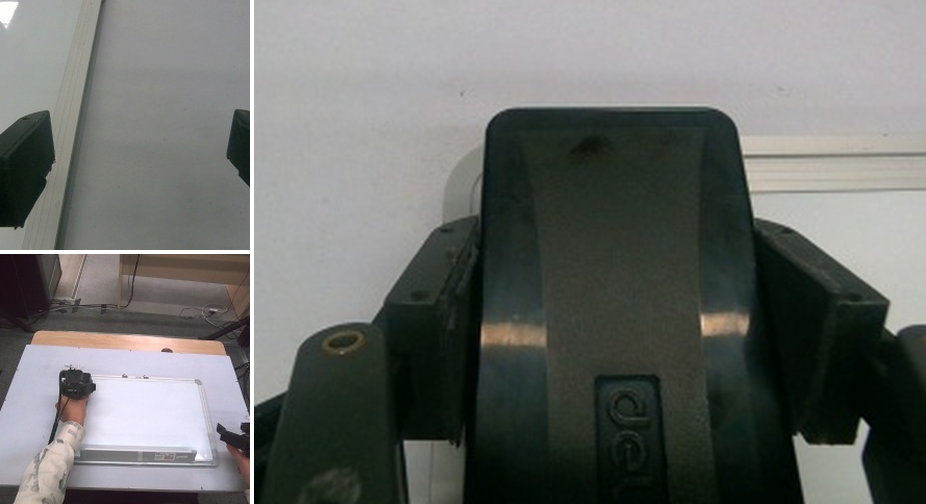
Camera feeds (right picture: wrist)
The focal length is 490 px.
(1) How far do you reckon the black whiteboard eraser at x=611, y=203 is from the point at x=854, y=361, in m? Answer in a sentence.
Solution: In the real scene, the black whiteboard eraser at x=611, y=203 and the point at x=854, y=361 are separated by 0.044 meters, point to point.
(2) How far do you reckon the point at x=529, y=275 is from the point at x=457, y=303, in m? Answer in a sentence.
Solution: In the real scene, the point at x=529, y=275 and the point at x=457, y=303 are separated by 0.013 meters, point to point.
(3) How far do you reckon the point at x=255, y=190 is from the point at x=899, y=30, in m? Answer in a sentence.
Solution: In the real scene, the point at x=255, y=190 and the point at x=899, y=30 are separated by 0.214 meters, point to point.
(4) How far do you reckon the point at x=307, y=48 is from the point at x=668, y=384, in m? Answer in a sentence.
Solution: In the real scene, the point at x=307, y=48 and the point at x=668, y=384 are separated by 0.154 meters, point to point.
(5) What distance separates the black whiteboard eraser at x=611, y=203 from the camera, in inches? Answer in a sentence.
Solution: The z-distance from the camera to the black whiteboard eraser at x=611, y=203 is 3.4 inches.
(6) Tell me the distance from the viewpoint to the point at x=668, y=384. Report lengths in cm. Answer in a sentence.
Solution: From the lens, the point at x=668, y=384 is about 7.4 centimeters away.
